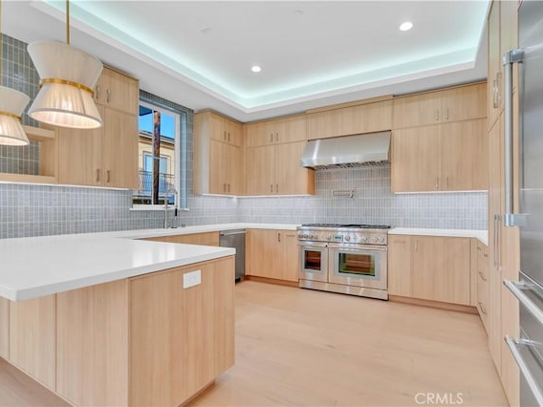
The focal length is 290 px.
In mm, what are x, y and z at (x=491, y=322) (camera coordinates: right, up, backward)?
(1599, -863, -2055)

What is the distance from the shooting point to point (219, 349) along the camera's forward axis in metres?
1.83

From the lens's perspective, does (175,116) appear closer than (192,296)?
No

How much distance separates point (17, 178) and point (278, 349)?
2.53 meters

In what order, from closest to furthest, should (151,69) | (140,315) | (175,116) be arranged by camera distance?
1. (140,315)
2. (151,69)
3. (175,116)

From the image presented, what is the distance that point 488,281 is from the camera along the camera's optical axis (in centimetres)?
221

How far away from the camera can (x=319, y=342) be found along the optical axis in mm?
2513

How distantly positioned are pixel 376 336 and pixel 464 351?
687mm

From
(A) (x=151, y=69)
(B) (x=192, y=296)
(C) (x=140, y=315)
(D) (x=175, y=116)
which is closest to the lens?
(C) (x=140, y=315)

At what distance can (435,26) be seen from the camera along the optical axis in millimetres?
2783

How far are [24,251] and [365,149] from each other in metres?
3.61

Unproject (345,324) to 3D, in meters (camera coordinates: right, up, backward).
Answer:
(0.75, -1.22, -2.91)

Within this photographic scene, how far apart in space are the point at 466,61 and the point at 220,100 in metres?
3.01

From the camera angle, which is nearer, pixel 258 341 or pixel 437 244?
pixel 258 341

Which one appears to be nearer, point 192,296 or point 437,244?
point 192,296

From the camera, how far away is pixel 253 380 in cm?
197

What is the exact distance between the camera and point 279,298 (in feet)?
12.4

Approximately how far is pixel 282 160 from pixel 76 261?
143 inches

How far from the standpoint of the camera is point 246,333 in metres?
2.70

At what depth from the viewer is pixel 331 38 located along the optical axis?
303 cm

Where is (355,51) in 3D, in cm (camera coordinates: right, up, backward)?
(96, 173, -328)

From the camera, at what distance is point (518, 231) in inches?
51.7

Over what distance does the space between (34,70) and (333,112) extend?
347cm
